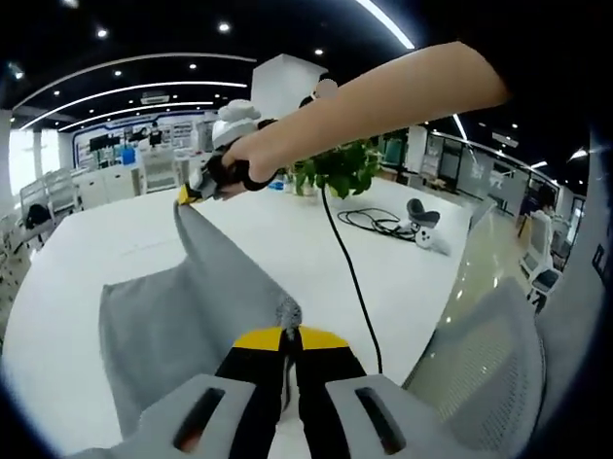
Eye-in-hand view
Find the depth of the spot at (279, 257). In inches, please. 18.4 inches
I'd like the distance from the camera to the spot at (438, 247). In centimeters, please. 56.9 centimeters
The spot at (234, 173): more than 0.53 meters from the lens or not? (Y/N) N
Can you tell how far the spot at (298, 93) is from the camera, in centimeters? 301.5 centimeters
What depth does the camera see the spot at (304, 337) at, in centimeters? 9.2 centimeters
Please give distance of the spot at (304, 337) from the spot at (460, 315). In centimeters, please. 42.1 centimeters
